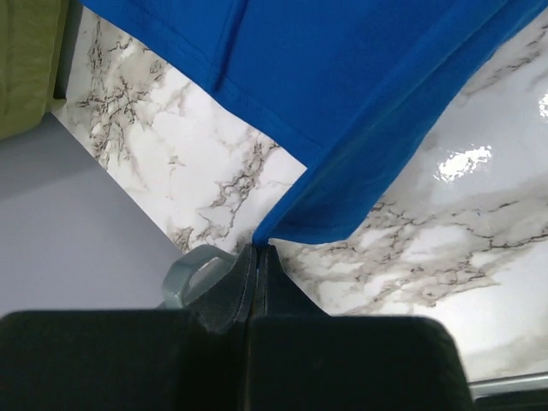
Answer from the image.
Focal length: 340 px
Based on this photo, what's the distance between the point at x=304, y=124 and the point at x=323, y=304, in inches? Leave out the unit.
6.0

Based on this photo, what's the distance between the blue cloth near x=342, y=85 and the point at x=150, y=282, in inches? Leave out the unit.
10.6

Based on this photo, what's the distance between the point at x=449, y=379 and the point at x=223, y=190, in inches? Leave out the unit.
9.8

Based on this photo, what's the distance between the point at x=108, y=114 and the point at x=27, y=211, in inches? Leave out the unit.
4.7

